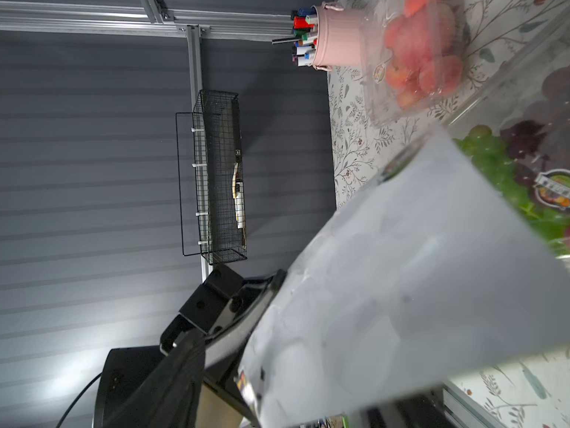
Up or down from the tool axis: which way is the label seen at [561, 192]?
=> Up
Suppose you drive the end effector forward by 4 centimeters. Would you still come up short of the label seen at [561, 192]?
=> Yes
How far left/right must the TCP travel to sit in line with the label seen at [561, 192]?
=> 16.1 centimeters to the right
